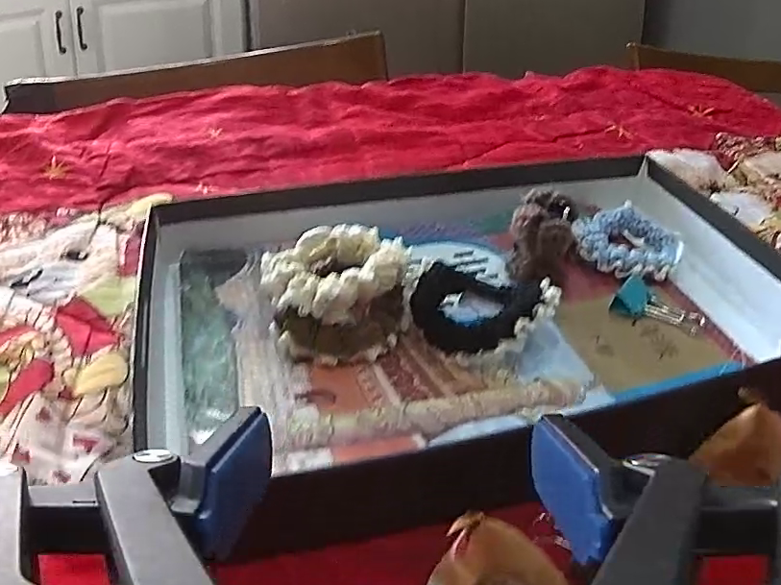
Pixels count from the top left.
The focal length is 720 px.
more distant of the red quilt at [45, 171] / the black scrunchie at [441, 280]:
the red quilt
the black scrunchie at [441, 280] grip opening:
0.05 m
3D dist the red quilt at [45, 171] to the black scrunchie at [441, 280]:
0.35 m
